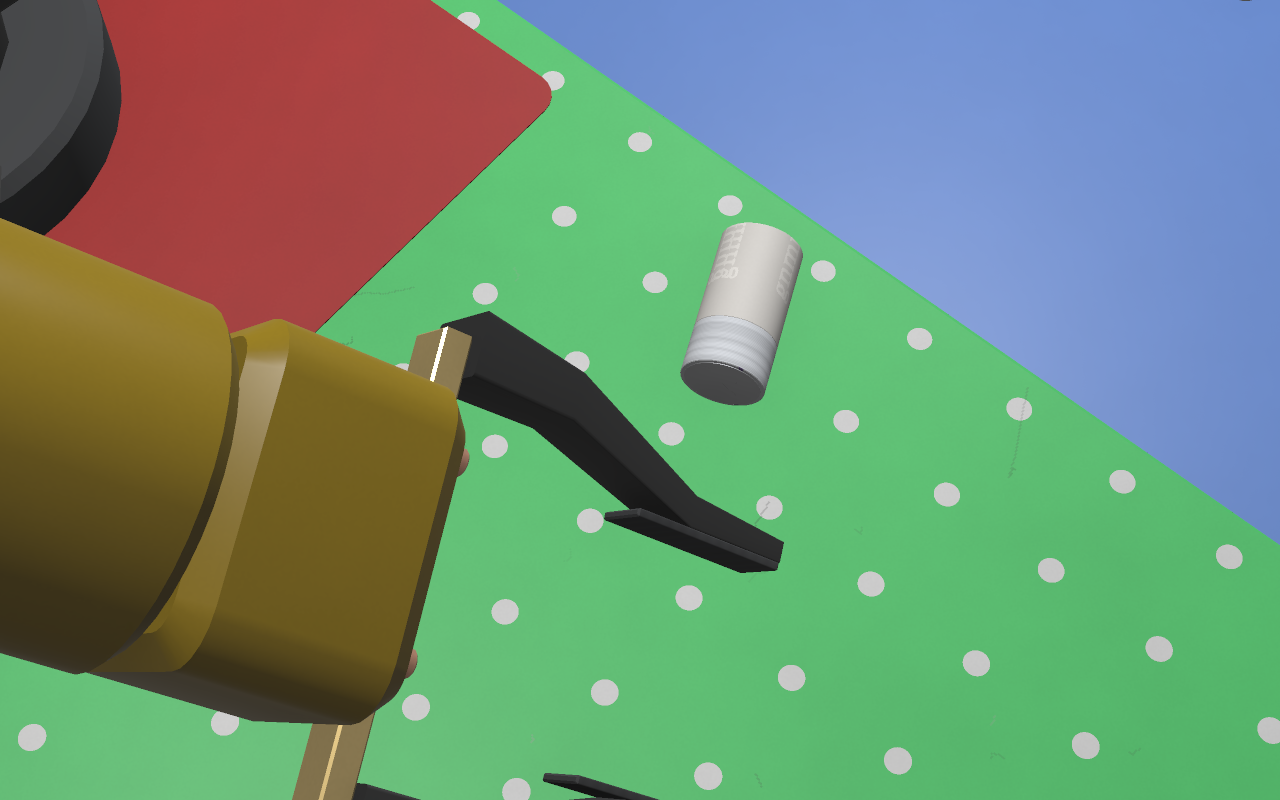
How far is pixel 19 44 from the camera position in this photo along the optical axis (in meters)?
0.627

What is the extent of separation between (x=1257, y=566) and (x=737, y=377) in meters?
0.162

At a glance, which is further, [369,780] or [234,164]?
[234,164]

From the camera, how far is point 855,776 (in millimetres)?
561

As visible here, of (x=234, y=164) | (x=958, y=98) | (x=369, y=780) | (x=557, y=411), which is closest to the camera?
(x=557, y=411)

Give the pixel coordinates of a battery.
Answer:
(742, 314)

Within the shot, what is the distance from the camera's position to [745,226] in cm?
61.4

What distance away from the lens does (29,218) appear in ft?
2.034

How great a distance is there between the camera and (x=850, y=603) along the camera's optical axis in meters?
0.585

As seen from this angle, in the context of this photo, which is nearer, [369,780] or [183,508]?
[183,508]

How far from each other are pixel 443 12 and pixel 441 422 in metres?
0.382

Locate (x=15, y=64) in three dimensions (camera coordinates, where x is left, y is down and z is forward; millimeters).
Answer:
(192, -103, 624)

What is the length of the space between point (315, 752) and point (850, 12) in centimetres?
152.5

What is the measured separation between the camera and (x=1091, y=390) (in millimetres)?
1617

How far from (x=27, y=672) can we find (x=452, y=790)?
0.412 feet

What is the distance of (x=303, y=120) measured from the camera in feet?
2.160

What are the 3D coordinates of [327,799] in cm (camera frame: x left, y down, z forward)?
(5.1, 6.5, 33.0)

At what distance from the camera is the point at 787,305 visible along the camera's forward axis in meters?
0.612
